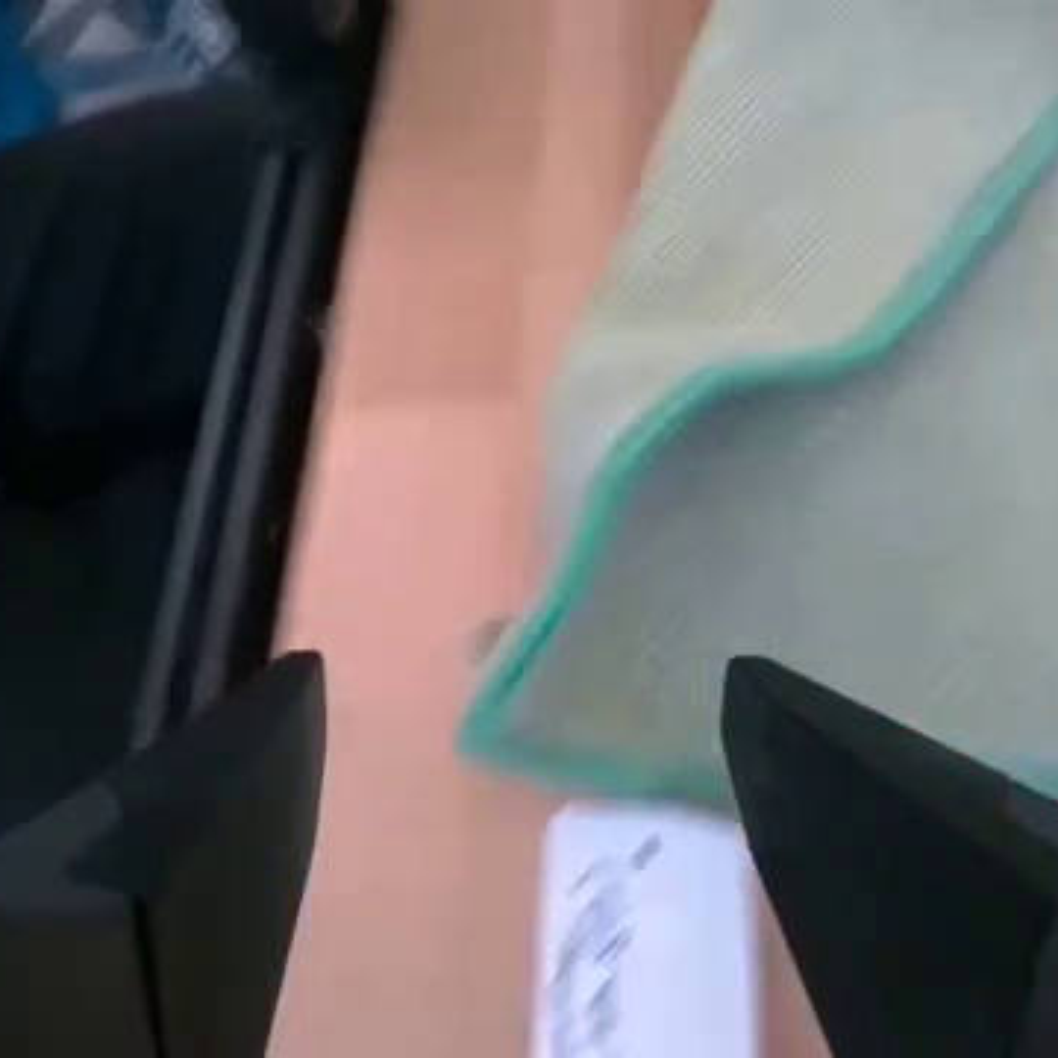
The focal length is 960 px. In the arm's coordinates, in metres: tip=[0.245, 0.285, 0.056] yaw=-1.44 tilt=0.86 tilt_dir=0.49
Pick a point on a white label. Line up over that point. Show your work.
White label: at (639, 918)
Going straight down, the gripper lands at: (658, 786)
Gap right in the image: about -0.005 m
Gap up in the image: about -0.022 m
Image right, in the arm's axes = (cos(yaw), sin(yaw)) = (cos(-1.44), sin(-1.44)) = (0.130, -0.991)
Image up, in the arm's axes = (-sin(yaw), cos(yaw)) = (0.991, 0.130)
Move = gap right * image right + gap up * image up = -0.005 * (0.130, -0.991) + (-0.022) * (0.991, 0.130) = (-0.022, 0.002) m
Goal = tip + move = (0.245, 0.285) + (-0.022, 0.002) = (0.223, 0.287) m
Length of the move = sqrt((-0.022)^2 + 0.002^2) = 0.022 m
Lined up already (within 0.02 m)? 0.022 >= 0.02, so no
